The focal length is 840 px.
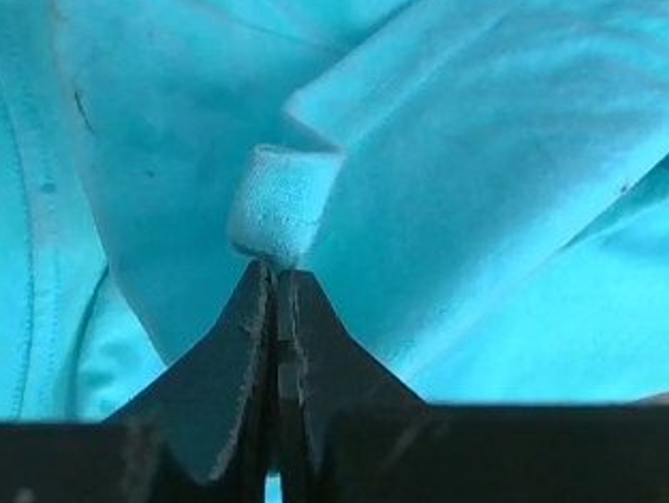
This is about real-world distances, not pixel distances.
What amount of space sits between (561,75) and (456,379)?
0.359 ft

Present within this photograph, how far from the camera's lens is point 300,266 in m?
0.153

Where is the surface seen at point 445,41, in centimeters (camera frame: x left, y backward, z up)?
(-3.4, -25.8, 6.5)

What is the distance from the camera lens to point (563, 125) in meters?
0.253

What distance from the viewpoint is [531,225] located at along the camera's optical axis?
23.9 centimetres

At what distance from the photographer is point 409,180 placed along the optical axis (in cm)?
24.5

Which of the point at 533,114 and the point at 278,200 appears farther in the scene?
the point at 533,114

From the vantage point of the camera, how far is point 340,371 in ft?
0.319

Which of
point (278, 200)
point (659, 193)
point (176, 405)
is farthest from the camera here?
point (659, 193)

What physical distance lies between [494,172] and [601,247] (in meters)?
0.078

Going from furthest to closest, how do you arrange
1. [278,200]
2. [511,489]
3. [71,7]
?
1. [71,7]
2. [278,200]
3. [511,489]

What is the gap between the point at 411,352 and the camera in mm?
229

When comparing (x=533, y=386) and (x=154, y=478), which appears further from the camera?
(x=533, y=386)

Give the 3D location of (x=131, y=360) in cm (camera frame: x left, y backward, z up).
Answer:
(6.1, -25.3, -3.2)

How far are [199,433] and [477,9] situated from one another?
0.213 metres

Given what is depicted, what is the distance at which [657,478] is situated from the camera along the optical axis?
0.035m

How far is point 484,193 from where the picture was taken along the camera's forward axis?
24.3 centimetres

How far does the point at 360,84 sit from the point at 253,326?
151 mm

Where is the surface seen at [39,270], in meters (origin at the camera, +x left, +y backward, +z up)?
(0.084, -0.236, -0.005)

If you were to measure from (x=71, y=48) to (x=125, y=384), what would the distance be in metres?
0.102

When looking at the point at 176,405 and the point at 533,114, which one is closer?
the point at 176,405

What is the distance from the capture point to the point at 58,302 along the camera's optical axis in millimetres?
241

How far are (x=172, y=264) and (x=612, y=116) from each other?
0.139 meters
